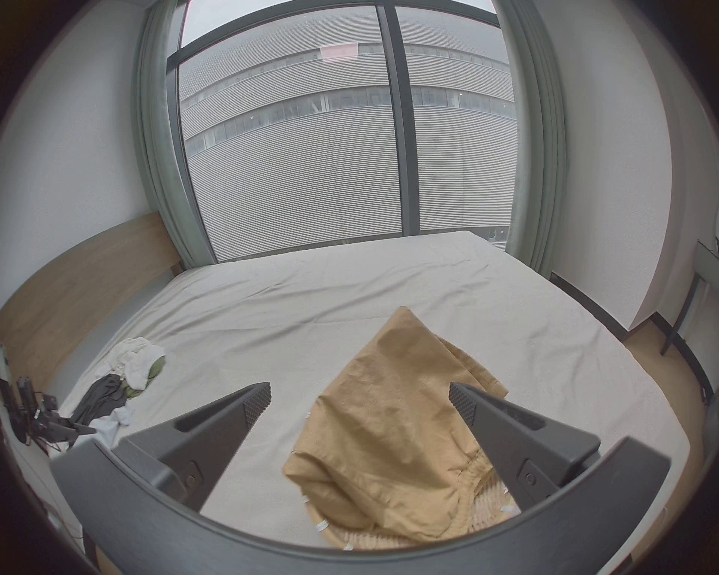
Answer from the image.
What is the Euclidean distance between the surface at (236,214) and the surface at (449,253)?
1276 mm
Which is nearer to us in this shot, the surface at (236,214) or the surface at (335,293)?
the surface at (335,293)
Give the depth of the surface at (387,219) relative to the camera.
1159 mm
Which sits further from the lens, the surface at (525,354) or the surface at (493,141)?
the surface at (493,141)
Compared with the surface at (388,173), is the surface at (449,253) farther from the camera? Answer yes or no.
no
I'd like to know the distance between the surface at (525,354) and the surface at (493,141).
1187 mm
